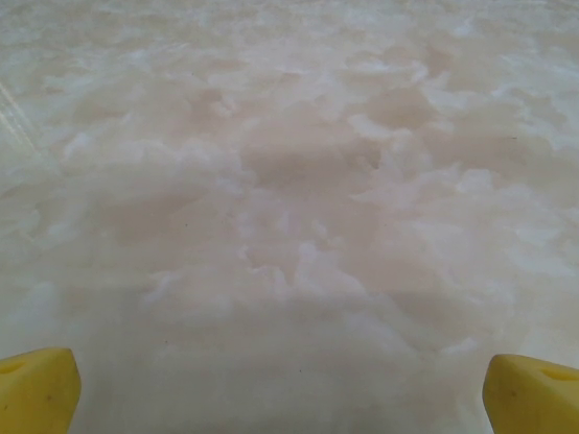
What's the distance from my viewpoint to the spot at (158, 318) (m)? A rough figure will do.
Close to 0.16 meters.
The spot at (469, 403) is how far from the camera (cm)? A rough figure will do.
14 centimeters or so.
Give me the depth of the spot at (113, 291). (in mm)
That's 164 millimeters.
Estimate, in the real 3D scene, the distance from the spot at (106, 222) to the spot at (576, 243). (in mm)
My estimate is 207 millimeters.
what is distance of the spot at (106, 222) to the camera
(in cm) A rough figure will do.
Estimated at 19 centimeters.
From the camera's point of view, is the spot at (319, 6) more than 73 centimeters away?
No.
